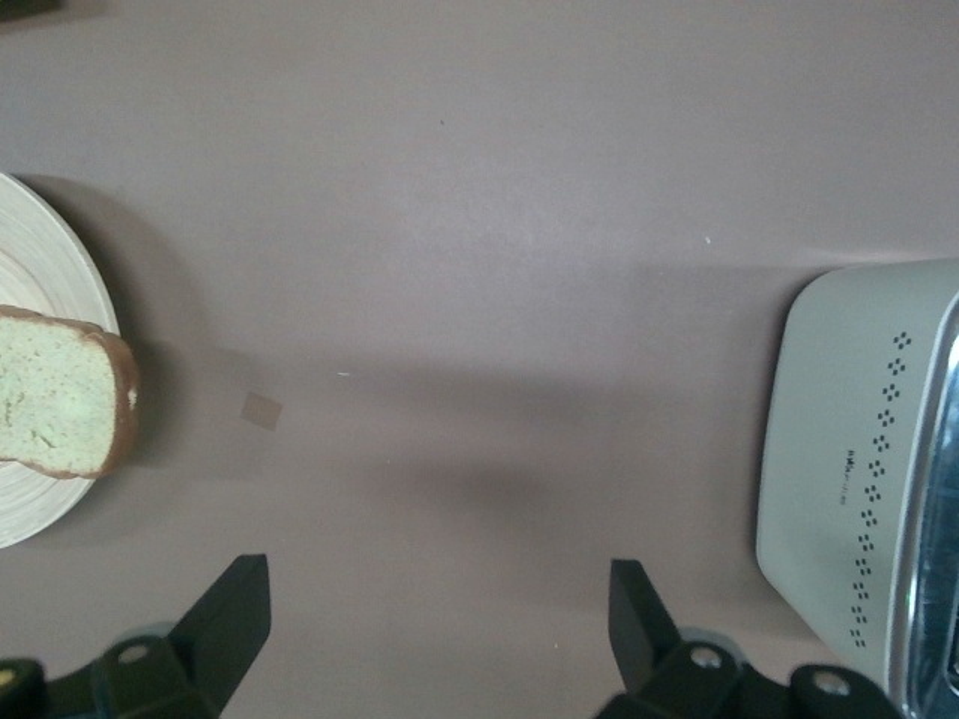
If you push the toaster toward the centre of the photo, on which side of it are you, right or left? right
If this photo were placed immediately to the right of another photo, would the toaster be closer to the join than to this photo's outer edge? no
